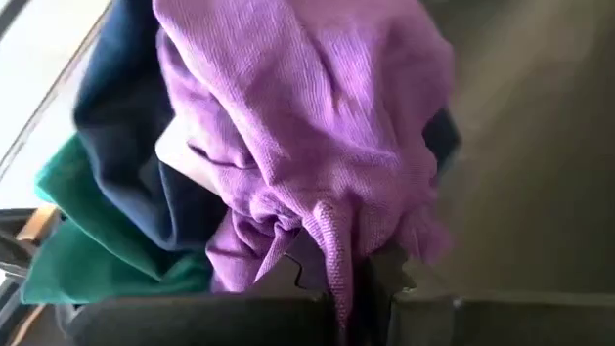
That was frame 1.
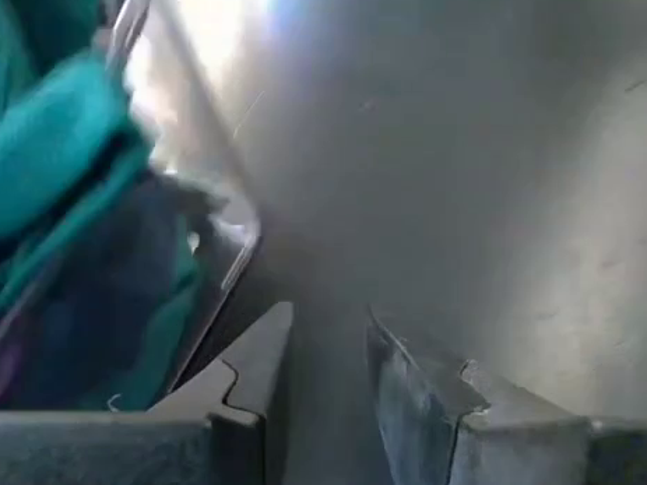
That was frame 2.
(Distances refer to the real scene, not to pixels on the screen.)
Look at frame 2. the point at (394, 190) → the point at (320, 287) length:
0.049 m
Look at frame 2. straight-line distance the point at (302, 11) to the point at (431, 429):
0.236 m
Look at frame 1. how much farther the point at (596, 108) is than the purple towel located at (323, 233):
0.119 m
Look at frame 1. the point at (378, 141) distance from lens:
0.088 m
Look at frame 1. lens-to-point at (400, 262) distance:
0.071 m
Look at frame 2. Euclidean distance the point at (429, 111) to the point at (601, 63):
0.067 m
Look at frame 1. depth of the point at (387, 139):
0.089 m
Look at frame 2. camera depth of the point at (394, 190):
0.183 m
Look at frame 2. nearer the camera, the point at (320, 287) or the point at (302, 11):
the point at (320, 287)
